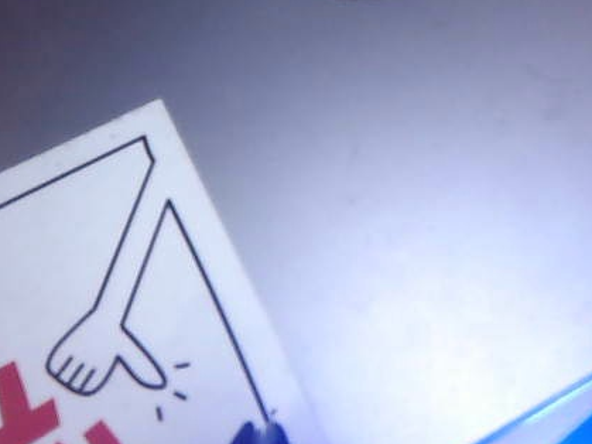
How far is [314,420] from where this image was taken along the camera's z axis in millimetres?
115

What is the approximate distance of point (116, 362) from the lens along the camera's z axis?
0.122 metres

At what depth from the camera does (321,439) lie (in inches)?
4.48

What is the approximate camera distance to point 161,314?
0.408ft

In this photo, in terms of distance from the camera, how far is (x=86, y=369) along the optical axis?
12.3 centimetres

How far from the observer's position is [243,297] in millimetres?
124

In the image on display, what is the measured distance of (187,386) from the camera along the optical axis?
0.393 ft

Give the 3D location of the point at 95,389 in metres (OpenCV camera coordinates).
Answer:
(-0.037, 0.030, 0.121)

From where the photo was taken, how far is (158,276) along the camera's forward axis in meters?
0.127

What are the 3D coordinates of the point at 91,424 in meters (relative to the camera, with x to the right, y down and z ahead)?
(-0.037, 0.036, 0.119)

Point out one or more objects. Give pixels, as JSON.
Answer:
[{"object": "white-red sticker", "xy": [31, 331]}]
